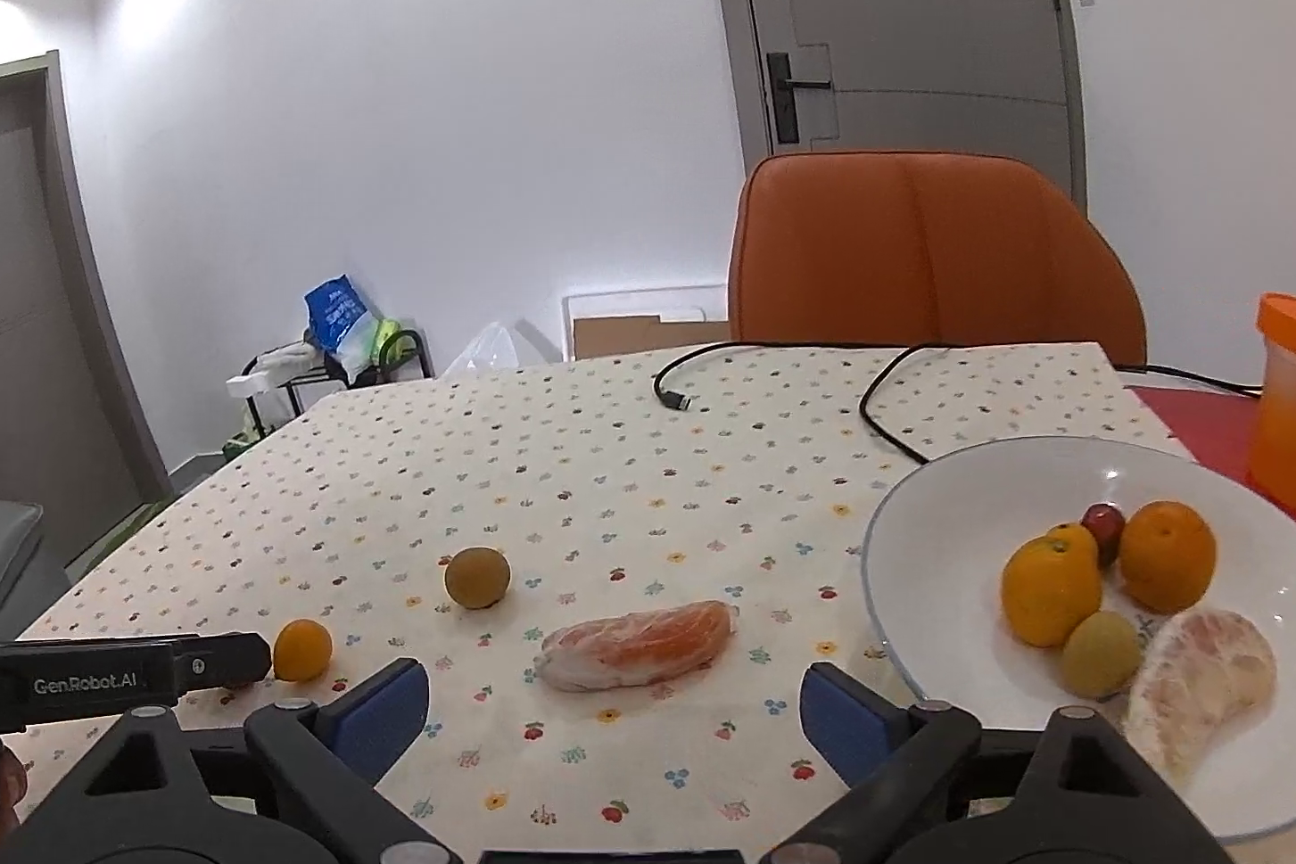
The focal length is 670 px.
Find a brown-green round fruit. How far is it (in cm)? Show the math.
Position in the image: (476, 578)
Edge pixels: (444, 578), (510, 578)
Size in pixels = 510 − 444 = 66 px
True size ≈ 2.8 cm
Distance = focal length × true size ÷ size in pixels = 670 × 2.8 ÷ 66 = 28.4 cm
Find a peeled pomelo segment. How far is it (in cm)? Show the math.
Position in the image: (630, 650)
Edge pixels: (535, 665), (733, 633)
Size in pixels = √((733 − 535)² + (665 − 633)²) = 201 px
True size ≈ 7.0 cm
Distance = focal length × true size ÷ size in pixels = 670 × 7.0 ÷ 201 = 23.3 cm
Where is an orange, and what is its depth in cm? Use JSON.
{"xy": [1051, 586], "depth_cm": 18.2}
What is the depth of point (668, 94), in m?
1.42
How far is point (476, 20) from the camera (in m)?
1.40
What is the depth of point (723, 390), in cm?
44.7
